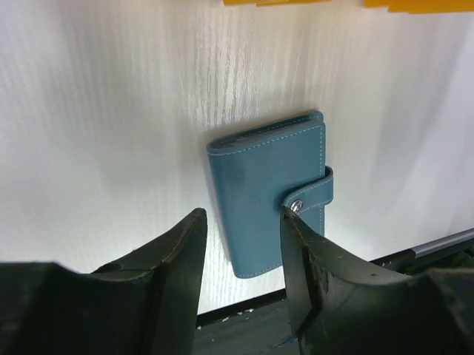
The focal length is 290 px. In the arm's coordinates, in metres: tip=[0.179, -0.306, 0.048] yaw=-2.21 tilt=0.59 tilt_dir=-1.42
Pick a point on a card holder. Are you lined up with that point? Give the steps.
Card holder: pixel (270, 166)
Spot straight below the gripper: (224, 192)
Error right in the picture ≈ 0.028 m
Error up in the picture ≈ 0.012 m
Picture right, in the arm's axes = (cos(yaw), sin(yaw)) = (cos(-2.21), sin(-2.21)) = (-0.597, -0.803)
Picture up, in the arm's axes = (-sin(yaw), cos(yaw)) = (0.803, -0.597)
Move = error right × picture right + error up × picture up = 0.028 × (-0.597, -0.803) + 0.012 × (0.803, -0.597) = (-0.007, -0.030) m
Target = tip + move = (0.179, -0.306) + (-0.007, -0.030) = (0.172, -0.336) m
Length of the move = √((-0.007)² + (-0.030)²) = 0.031 m
Lined up (within 0.02 m)? 0.031 ≥ 0.02, so no
